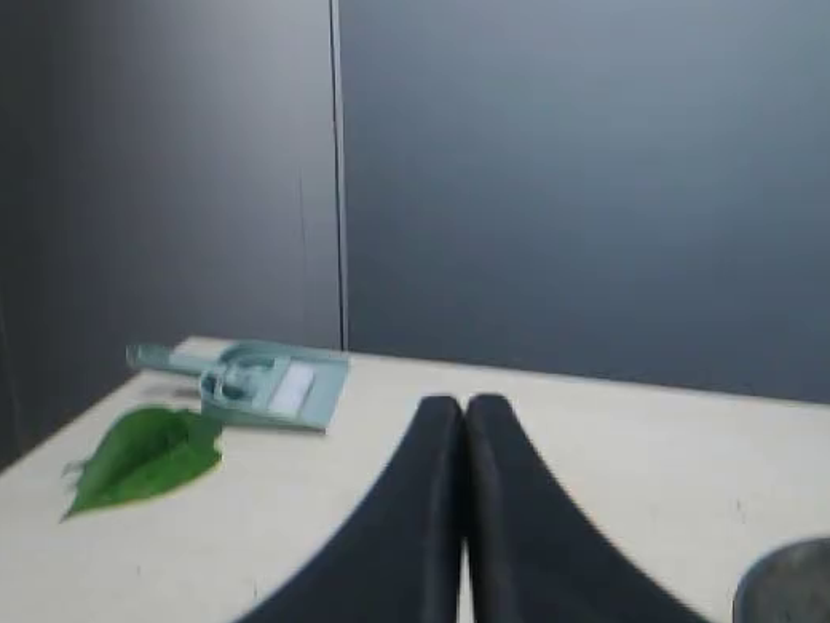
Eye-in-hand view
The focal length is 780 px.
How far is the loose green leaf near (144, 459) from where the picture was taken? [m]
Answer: 0.546
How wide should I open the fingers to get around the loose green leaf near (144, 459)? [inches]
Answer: 2.5
